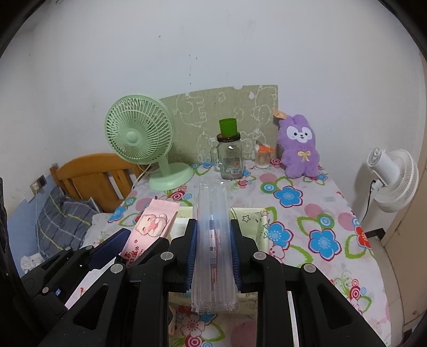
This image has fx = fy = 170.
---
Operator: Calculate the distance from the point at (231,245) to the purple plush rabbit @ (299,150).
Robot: Roughly 45.9 cm.
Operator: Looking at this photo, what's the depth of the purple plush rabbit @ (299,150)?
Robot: Roughly 45.9 cm.
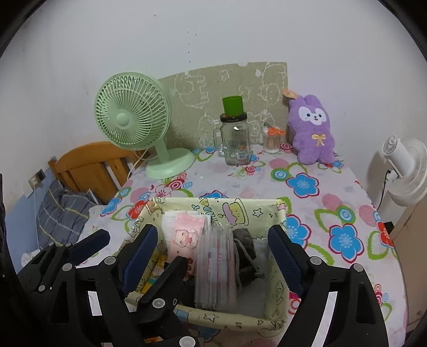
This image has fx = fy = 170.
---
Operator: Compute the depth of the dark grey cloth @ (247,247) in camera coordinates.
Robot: Roughly 19.5 cm.
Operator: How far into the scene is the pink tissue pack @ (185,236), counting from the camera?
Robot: Roughly 20.6 cm.
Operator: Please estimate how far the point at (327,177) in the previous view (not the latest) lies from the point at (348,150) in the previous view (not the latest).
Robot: Roughly 25.5 cm.
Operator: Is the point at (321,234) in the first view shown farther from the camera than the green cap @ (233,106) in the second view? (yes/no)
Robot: No.
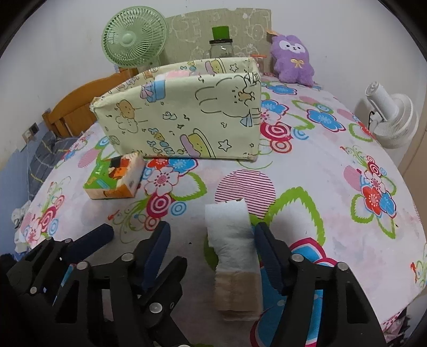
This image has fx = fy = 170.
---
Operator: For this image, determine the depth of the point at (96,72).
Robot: Roughly 54.9 cm.
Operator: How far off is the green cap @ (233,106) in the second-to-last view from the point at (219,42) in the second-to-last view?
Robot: Roughly 24.1 cm.
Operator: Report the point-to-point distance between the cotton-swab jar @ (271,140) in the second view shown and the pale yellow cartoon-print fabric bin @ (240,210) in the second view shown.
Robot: Roughly 32.6 cm.
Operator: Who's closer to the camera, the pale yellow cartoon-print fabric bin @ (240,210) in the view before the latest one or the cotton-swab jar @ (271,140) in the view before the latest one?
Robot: The pale yellow cartoon-print fabric bin.
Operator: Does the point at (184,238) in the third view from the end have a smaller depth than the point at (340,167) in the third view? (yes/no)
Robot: Yes.
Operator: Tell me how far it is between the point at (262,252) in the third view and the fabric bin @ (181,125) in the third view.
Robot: Roughly 13.5 cm.
